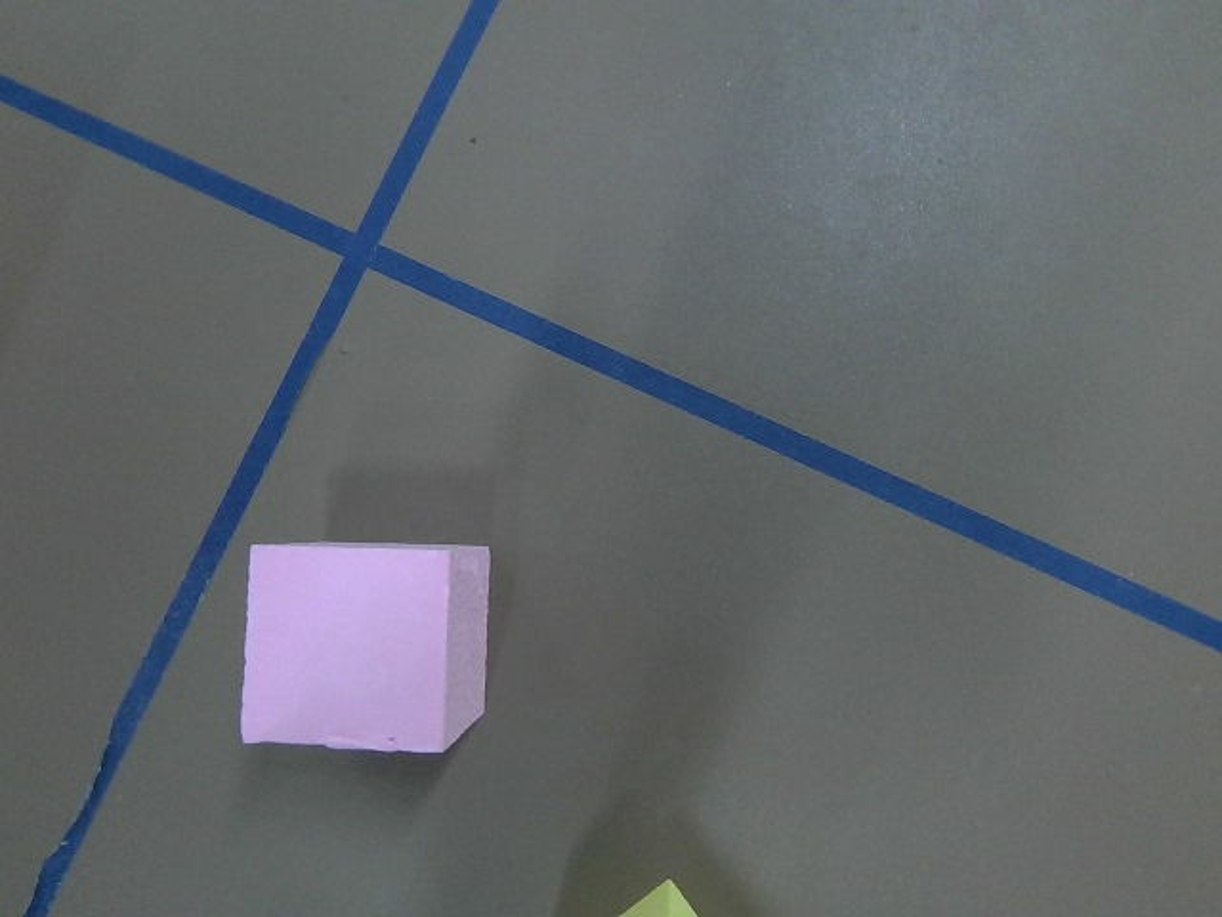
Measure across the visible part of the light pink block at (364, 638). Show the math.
Actual size ≈ 6.0 cm
Endpoints: (361, 747), (368, 545)
Size in pixels = √((368 - 361)² + (747 - 545)²) = 202 px
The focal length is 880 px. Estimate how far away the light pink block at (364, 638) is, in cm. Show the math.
Depth = focal length · actual size / size in pixels = 880 · 6.0 / 202 = 26.1 cm
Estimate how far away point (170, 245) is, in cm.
34.3
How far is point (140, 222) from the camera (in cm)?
34.5
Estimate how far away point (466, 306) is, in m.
0.335
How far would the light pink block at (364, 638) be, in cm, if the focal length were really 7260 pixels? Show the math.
Depth = focal length · actual size / size in pixels = 7260 · 6.0 / 202 = 215.6 cm
